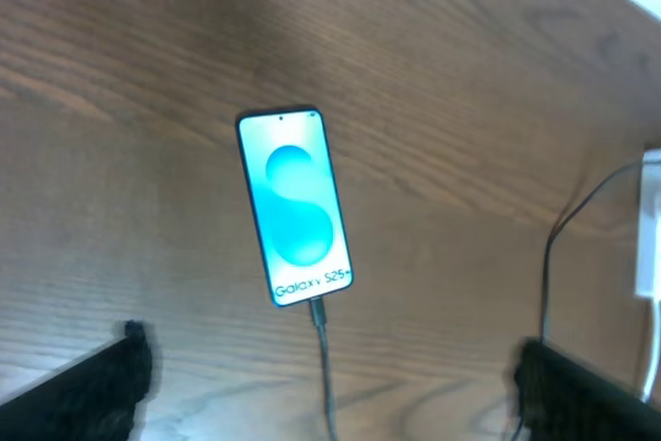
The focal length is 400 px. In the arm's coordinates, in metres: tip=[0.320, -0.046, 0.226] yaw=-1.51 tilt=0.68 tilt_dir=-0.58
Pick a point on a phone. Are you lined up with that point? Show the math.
Phone: at (283, 141)
Spot straight below the gripper: (198, 282)
Gap right in the picture: about 0.061 m
Gap up in the picture: about 0.115 m
Picture right, in the arm's axes = (cos(yaw), sin(yaw)) = (cos(-1.51), sin(-1.51)) = (0.061, -0.998)
Picture up, in the arm's axes = (-sin(yaw), cos(yaw)) = (0.998, 0.061)
Move = gap right * picture right + gap up * picture up = 0.061 * (0.061, -0.998) + 0.115 * (0.998, 0.061) = (0.118, -0.054) m
New position = tip + move = (0.320, -0.046) + (0.118, -0.054) = (0.438, -0.100) m
Length of the move = sqrt(0.118^2 + (-0.054)^2) = 0.130 m
Lined up (within 0.02 m)? 0.130 >= 0.02, so no
